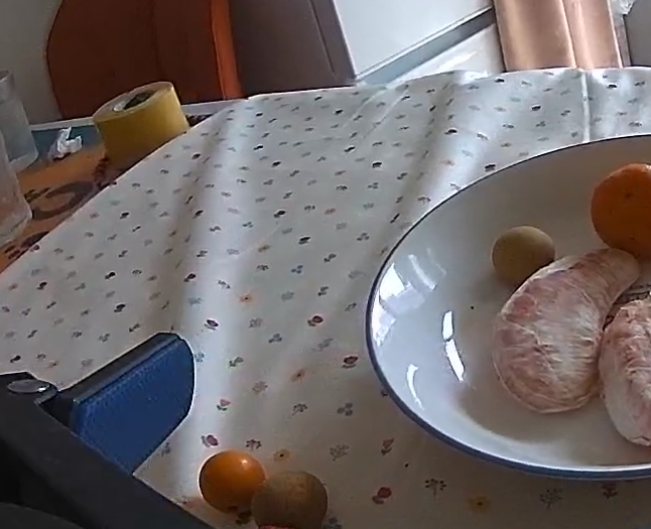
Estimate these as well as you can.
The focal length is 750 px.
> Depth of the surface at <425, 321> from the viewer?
12.2 inches
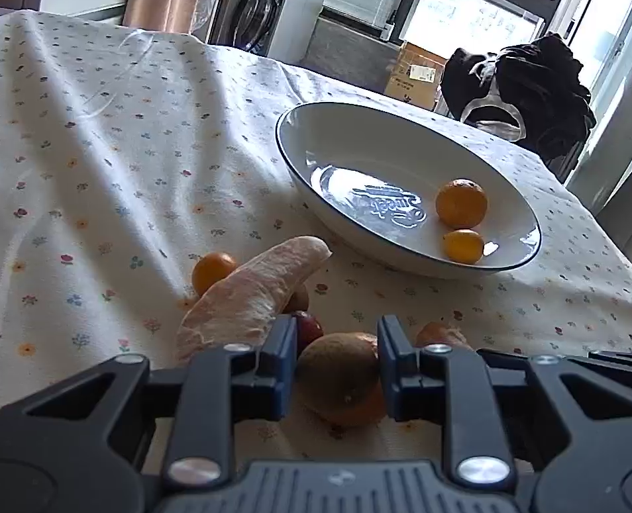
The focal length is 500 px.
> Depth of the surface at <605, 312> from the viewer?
13.8 inches
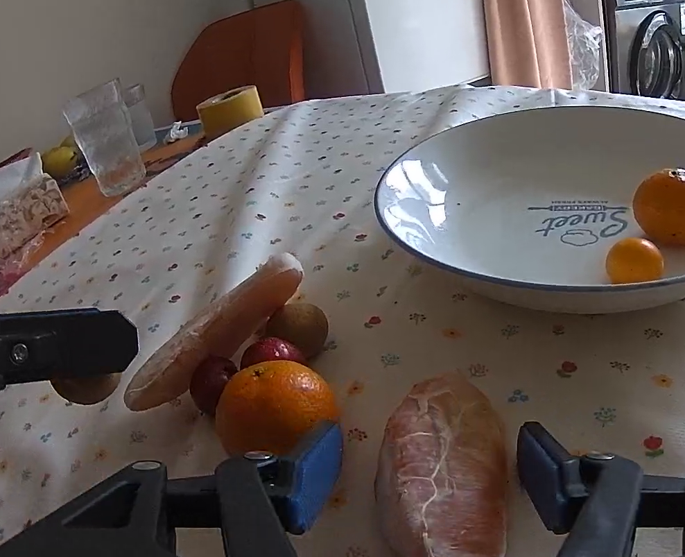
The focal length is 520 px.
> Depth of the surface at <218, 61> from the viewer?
49.3 inches
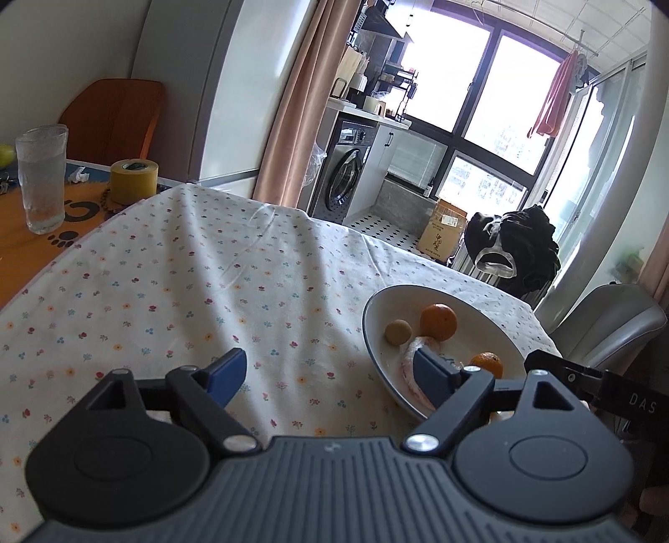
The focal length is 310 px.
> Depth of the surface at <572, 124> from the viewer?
58.0 inches
